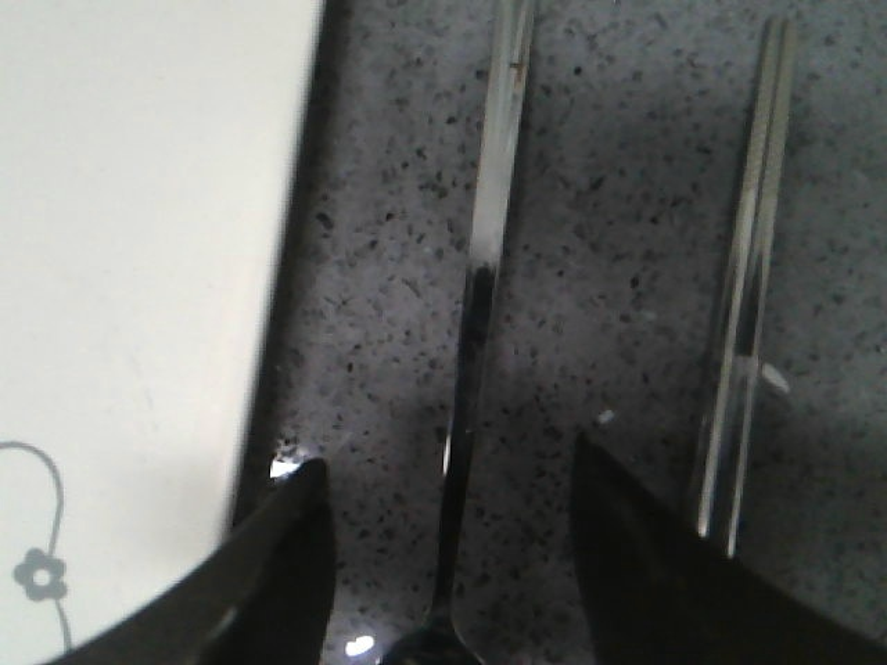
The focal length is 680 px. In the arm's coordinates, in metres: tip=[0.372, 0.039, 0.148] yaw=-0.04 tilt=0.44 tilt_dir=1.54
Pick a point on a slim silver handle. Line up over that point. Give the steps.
Slim silver handle: at (478, 319)
Going straight down, the gripper lands at: (456, 473)
Error right in the picture ≈ 0.007 m
Error up in the picture ≈ 0.034 m
Picture right, in the arm's axes = (cos(yaw), sin(yaw)) = (cos(-0.04), sin(-0.04)) = (0.999, -0.040)
Picture up, in the arm's axes = (-sin(yaw), cos(yaw)) = (0.040, 0.999)
Move = error right × picture right + error up × picture up = 0.007 × (0.999, -0.040) + 0.034 × (0.040, 0.999) = (0.008, 0.034) m
New position = tip + move = (0.372, 0.039) + (0.008, 0.034) = (0.380, 0.073) m
Length of the move = √(0.008² + 0.034²) = 0.035 m
Lined up to begin with (within 0.02 m)? 0.035 ≥ 0.02, so no
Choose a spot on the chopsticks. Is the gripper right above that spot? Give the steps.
Chopsticks: at (742, 306)
Going straight down, the gripper lands at: (456, 473)
Error right in the picture ≈ 0.064 m
Error up in the picture ≈ 0.036 m
Picture right, in the arm's axes = (cos(yaw), sin(yaw)) = (cos(-0.04), sin(-0.04)) = (0.999, -0.040)
Picture up, in the arm's axes = (-sin(yaw), cos(yaw)) = (0.040, 0.999)
Move = error right × picture right + error up × picture up = 0.064 × (0.999, -0.040) + 0.036 × (0.040, 0.999) = (0.065, 0.033) m
New position = tip + move = (0.372, 0.039) + (0.065, 0.033) = (0.437, 0.072) m
Length of the move = √(0.065² + 0.033²) = 0.073 m
Lined up (within 0.02 m)? 0.073 ≥ 0.02, so no
